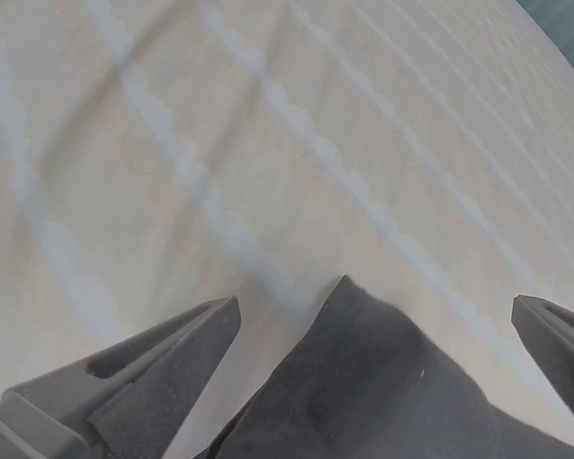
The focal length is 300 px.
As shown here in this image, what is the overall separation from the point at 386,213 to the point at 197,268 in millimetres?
118

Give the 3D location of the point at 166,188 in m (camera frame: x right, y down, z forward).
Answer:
(-0.062, -0.019, 0.153)

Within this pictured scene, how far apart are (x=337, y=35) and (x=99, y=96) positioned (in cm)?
19.4

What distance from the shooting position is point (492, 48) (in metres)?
0.344

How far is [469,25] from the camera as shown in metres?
0.343

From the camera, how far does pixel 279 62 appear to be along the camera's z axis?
7.73 inches

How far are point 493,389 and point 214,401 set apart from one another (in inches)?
7.14

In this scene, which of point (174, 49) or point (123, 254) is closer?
point (123, 254)

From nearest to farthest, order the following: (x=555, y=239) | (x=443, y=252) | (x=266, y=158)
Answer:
(x=266, y=158)
(x=443, y=252)
(x=555, y=239)

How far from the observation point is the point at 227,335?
0.105 meters

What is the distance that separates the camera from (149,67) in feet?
0.540

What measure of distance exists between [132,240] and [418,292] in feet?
0.535

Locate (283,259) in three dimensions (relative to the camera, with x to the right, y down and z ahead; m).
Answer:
(-0.002, 0.016, 0.162)

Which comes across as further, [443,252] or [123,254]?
[443,252]

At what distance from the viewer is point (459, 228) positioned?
0.205 meters

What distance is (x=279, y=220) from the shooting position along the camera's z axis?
6.56 inches

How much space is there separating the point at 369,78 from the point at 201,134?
14.9 centimetres

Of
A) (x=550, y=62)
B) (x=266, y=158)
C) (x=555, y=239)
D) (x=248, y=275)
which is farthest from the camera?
(x=550, y=62)

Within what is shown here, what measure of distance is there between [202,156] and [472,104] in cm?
28.4

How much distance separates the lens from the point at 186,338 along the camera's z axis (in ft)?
0.269

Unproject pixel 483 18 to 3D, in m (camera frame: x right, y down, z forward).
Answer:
(0.356, -0.393, 0.385)

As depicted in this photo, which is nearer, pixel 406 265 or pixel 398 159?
pixel 406 265

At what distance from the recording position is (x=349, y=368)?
0.454 feet
